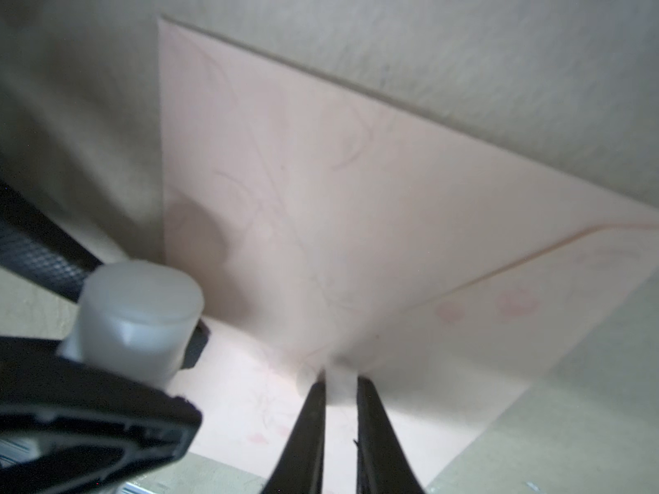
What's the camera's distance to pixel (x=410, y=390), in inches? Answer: In this image, the depth of pixel (x=410, y=390) is roughly 3.4 in.
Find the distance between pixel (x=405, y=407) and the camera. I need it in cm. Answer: The range from the camera to pixel (x=405, y=407) is 8.9 cm.
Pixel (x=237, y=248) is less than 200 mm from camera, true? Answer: Yes
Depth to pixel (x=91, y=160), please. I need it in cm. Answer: The distance from the camera to pixel (x=91, y=160) is 6.9 cm.
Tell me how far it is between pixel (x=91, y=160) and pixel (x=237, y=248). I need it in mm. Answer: The distance of pixel (x=91, y=160) from pixel (x=237, y=248) is about 39 mm.
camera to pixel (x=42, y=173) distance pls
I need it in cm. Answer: The distance from the camera to pixel (x=42, y=173) is 7.5 cm.
